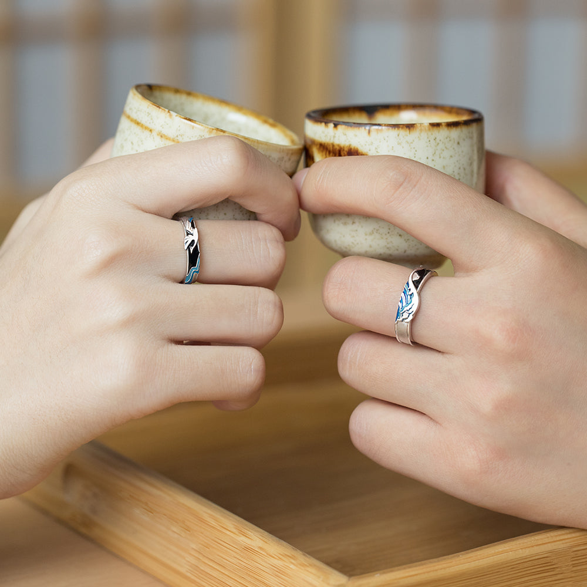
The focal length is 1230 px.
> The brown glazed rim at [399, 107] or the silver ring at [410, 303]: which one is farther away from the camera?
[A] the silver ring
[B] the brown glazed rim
B
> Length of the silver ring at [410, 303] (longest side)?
0.020 m.
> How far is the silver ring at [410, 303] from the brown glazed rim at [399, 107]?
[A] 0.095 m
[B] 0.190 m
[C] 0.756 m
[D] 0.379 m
A
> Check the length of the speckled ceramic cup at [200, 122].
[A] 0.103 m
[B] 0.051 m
B
